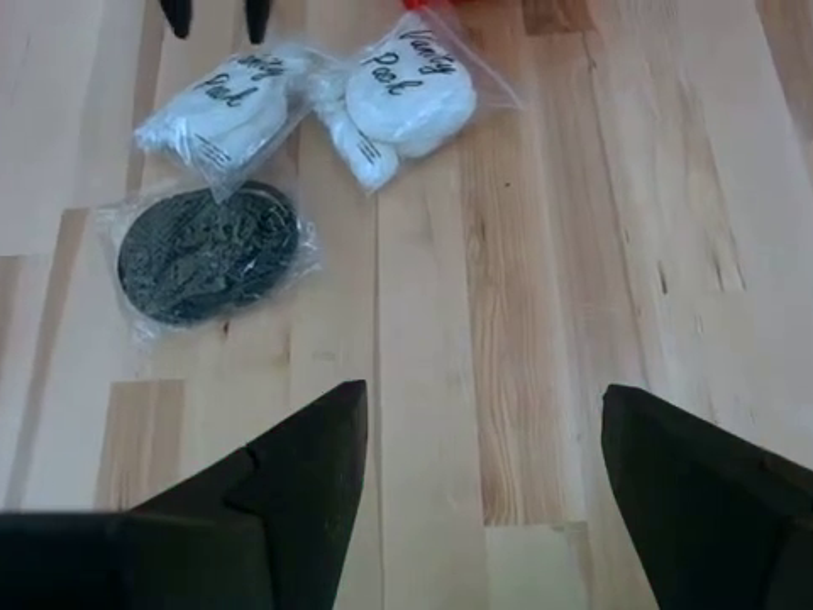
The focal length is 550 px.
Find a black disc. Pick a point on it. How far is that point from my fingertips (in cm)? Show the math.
Where the fingertips would meet: pixel (484, 401), depth ≈ 10.9 cm
Black disc: pixel (207, 253), depth ≈ 27.7 cm
Forward = object depth - fingertip depth = 27.7 - 10.9 = 16.8 cm
Right of the fingertips ≈ -12.4 cm
Down from the fingertips ≈ -4.6 cm
Total distance = sqrt(forward^2 + right^2 + down^2) = sqrt(16.8^2 + (-12.4)^2 + (-4.6)^2) = 21.4 cm
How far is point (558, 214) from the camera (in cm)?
27.9
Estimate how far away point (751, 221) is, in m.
0.269
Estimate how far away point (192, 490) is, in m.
0.064
